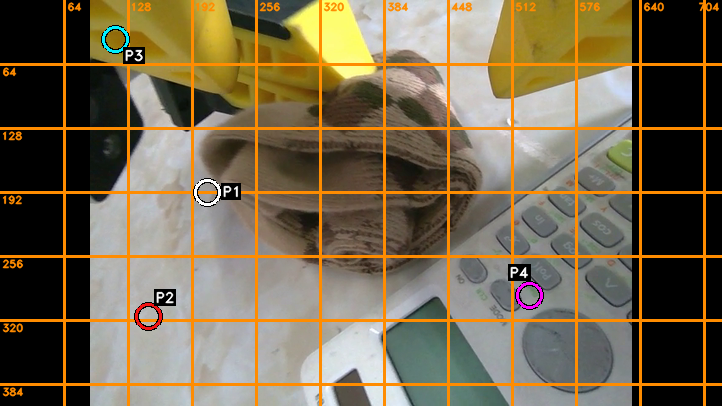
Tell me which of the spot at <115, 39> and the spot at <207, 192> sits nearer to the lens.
spot at <115, 39>
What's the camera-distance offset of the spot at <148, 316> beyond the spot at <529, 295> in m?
0.102
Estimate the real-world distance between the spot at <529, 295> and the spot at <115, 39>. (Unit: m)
0.114
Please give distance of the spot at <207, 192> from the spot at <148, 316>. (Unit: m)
0.082
